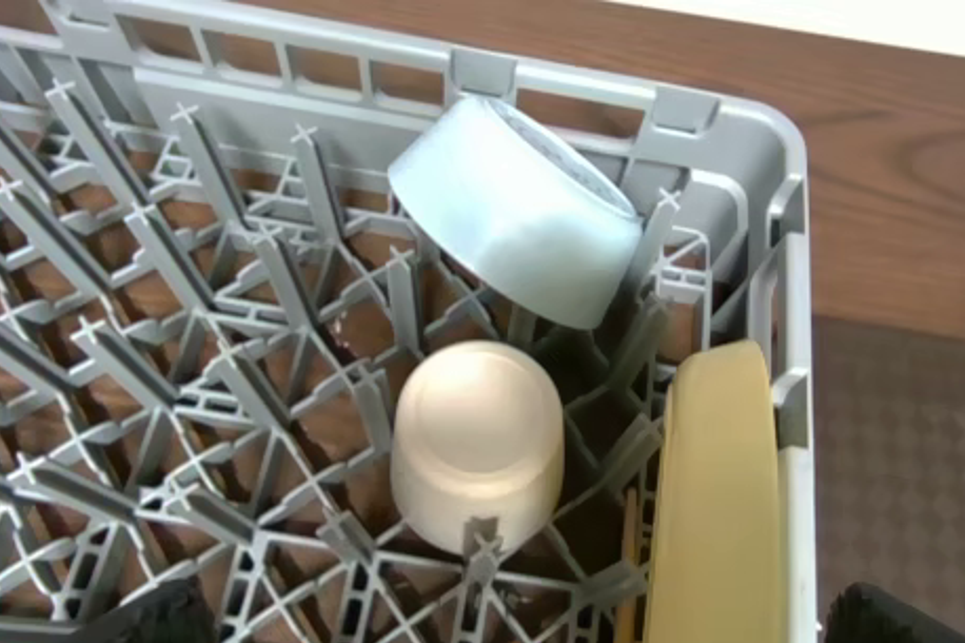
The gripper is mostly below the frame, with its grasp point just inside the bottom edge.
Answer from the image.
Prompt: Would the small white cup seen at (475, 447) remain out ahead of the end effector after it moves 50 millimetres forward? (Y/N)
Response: Y

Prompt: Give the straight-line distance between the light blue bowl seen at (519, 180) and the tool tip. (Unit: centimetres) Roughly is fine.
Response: The separation between the fingertips and the light blue bowl seen at (519, 180) measures 19 centimetres.

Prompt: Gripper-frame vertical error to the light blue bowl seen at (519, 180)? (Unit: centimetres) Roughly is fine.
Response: In the gripper's frame, the vertical correction needed to align with the light blue bowl seen at (519, 180) is 3 centimetres up.

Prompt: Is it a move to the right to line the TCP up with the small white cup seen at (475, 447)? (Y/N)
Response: N

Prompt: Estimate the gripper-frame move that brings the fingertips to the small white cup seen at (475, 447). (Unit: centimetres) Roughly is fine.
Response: Measured from the fingertips in the end effector's frame, the small white cup seen at (475, 447) lies 1 centimetre left, 5 centimetres down and 12 centimetres forward.

